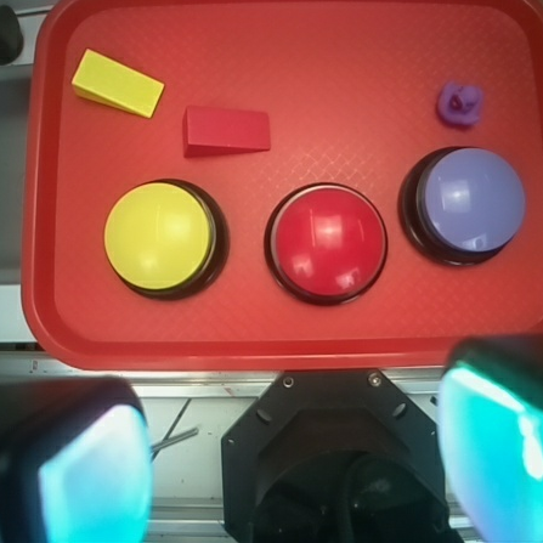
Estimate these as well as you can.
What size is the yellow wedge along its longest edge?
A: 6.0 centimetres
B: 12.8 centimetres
A

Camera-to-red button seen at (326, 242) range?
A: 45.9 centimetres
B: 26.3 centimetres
B

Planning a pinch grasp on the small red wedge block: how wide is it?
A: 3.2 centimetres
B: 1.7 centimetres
A

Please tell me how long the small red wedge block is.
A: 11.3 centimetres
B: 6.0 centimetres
B

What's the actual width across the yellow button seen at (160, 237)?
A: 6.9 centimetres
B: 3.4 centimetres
A

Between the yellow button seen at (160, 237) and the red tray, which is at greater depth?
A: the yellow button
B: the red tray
B

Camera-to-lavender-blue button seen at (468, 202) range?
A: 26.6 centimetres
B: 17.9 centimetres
A

